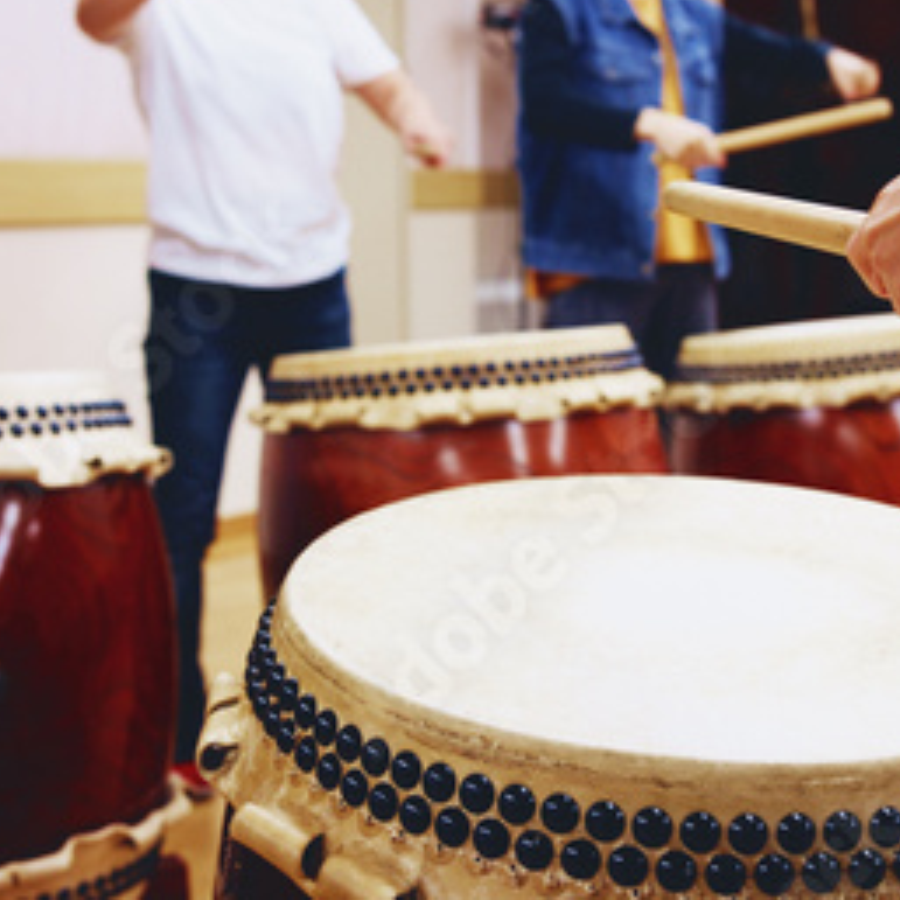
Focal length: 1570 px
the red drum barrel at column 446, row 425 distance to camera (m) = 1.83
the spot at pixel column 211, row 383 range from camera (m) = 2.27
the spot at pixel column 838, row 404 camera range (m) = 2.09
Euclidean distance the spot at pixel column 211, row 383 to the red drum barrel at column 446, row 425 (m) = 0.59
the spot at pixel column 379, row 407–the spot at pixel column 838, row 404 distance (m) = 0.63
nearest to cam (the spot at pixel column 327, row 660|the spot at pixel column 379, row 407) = spot at pixel column 327, row 660
